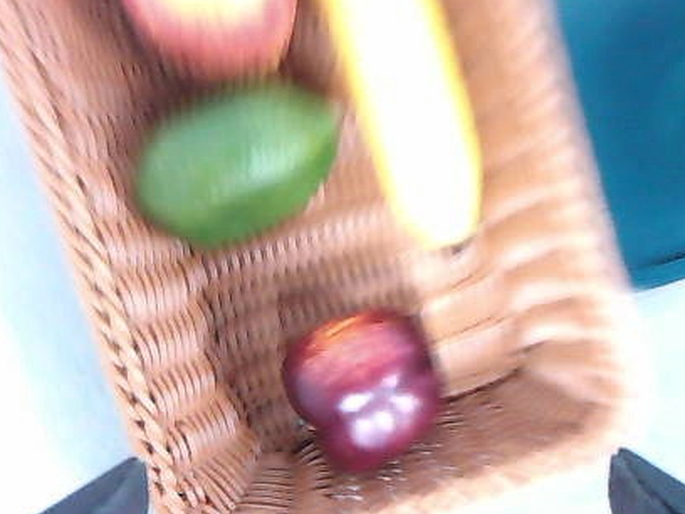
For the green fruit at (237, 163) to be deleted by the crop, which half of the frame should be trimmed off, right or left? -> left
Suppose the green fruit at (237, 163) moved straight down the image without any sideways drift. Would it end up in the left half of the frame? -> yes
